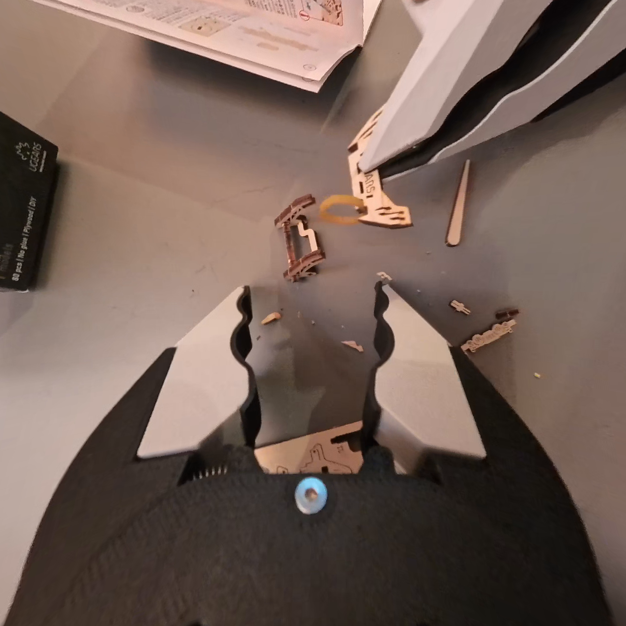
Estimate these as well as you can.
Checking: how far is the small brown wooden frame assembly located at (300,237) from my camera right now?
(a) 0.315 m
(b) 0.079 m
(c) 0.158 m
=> c
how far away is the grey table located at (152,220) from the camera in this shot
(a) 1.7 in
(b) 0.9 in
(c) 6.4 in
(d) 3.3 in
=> c
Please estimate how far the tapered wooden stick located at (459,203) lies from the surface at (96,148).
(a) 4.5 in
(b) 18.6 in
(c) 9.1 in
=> c
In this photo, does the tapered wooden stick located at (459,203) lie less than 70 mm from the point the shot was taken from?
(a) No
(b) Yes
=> a
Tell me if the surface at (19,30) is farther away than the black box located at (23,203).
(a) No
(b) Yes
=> b
